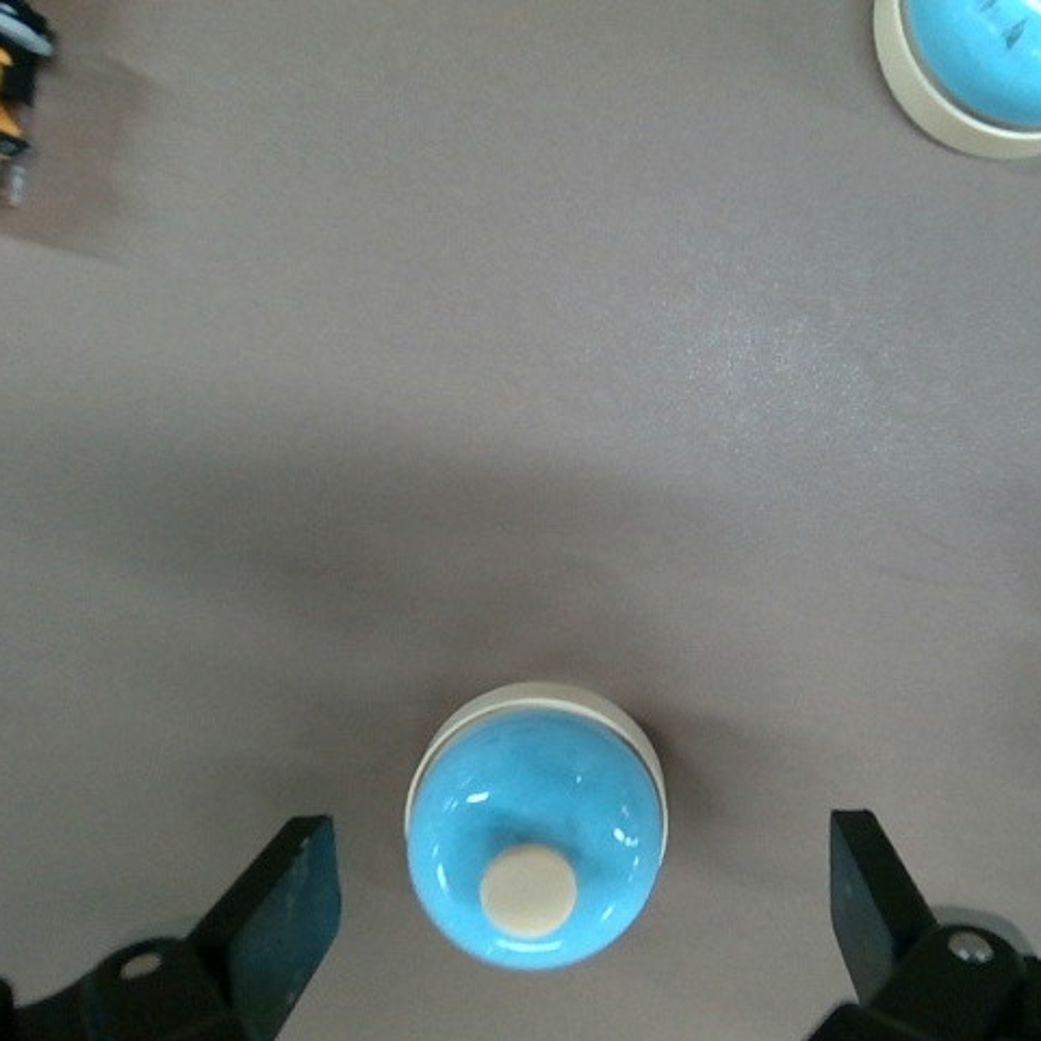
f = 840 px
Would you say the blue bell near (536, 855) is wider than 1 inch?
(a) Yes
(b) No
a
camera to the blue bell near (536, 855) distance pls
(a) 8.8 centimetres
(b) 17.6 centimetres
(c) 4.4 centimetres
b
